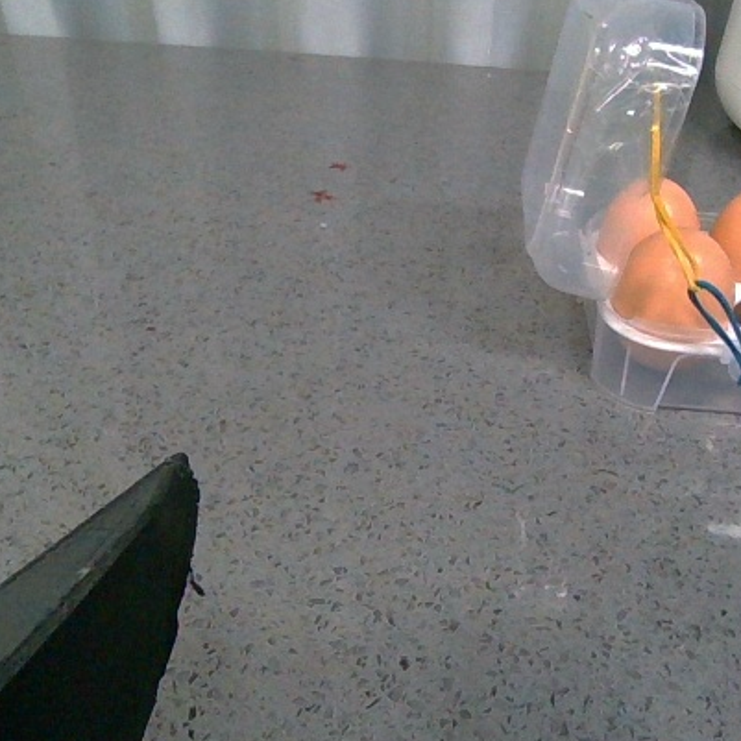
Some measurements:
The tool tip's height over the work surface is 9.3 cm.
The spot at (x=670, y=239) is 5.9 cm above the work surface.
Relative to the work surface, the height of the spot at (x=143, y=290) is 0.0 cm.
